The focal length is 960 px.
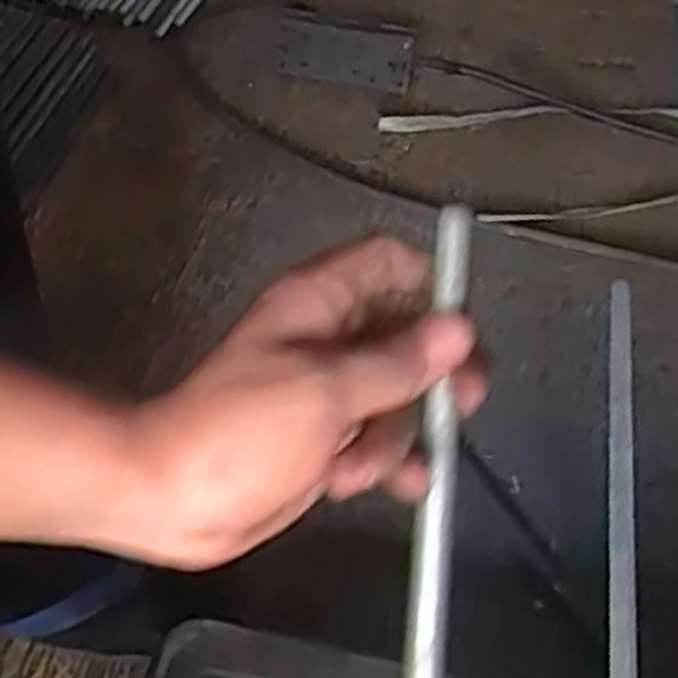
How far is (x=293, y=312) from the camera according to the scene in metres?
0.30

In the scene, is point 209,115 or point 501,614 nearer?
point 501,614

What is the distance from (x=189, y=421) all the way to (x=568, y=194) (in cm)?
60.4

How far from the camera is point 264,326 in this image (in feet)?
0.98

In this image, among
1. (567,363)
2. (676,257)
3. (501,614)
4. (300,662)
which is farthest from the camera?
(676,257)

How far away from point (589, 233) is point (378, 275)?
51.0 cm

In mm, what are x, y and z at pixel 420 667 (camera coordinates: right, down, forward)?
(26, 104, 326)

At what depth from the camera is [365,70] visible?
906mm

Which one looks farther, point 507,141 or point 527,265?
point 507,141

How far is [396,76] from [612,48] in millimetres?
227

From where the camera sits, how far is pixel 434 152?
2.829 feet

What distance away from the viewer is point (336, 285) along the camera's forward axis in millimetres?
314

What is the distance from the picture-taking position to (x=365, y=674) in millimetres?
500

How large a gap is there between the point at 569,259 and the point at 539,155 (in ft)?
0.39

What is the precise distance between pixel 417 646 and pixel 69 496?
123 millimetres

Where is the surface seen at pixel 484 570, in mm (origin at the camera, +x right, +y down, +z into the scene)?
(89, 140, 618)

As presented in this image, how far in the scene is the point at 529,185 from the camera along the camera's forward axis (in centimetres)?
82.2

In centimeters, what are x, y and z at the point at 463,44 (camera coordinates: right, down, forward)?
(13.7, -32.6, 104.1)

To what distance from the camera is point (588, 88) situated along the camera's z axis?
38.10 inches

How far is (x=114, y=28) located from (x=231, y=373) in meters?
0.79

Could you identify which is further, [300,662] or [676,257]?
[676,257]

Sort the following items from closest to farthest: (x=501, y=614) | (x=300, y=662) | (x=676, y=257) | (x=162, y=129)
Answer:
1. (x=300, y=662)
2. (x=501, y=614)
3. (x=676, y=257)
4. (x=162, y=129)

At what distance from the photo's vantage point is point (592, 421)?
2.226ft
